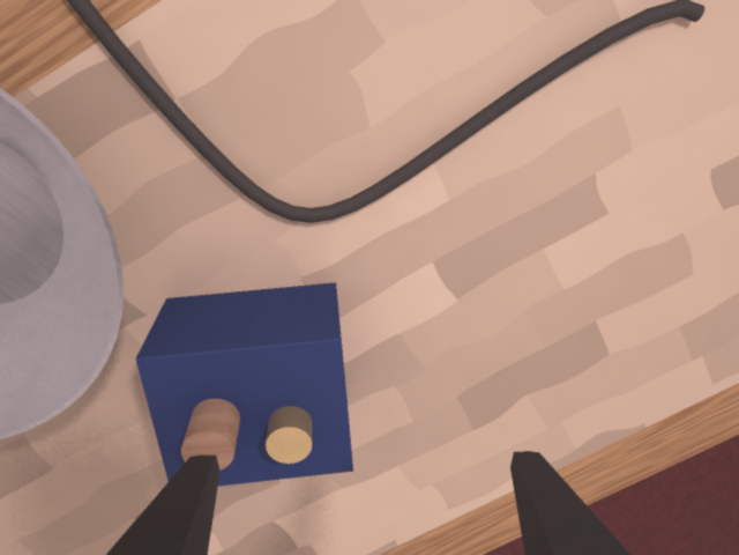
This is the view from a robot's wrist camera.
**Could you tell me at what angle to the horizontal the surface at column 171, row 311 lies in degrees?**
90°.

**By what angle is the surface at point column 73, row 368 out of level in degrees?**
58°.

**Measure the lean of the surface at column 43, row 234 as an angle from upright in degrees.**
90°.

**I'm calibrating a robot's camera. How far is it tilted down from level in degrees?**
65°.

